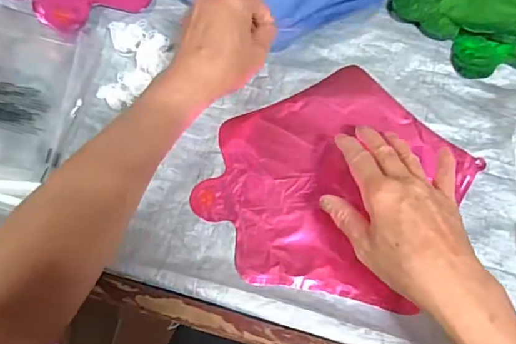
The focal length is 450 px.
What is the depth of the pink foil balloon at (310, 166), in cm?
43.5
